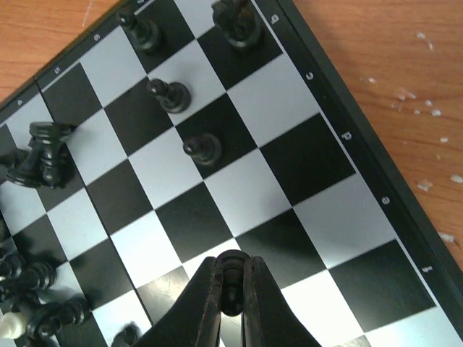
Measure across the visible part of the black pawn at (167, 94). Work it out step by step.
True size ≈ 1.4 cm
Edge pixels: (159, 102), (181, 83)
Size in the image = √((181 − 159)² + (102 − 83)²) = 29 px
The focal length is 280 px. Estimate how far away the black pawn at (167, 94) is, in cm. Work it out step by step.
Distance from the camera = focal length × true size / size in the image = 280 × 1.4 / 29 = 13.5 cm
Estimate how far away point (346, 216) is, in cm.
12.3
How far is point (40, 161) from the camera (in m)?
0.16
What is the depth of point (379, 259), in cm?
12.0
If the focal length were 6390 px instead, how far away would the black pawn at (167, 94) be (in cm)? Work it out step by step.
Distance from the camera = focal length × true size / size in the image = 6390 × 1.4 / 29 = 308.5 cm
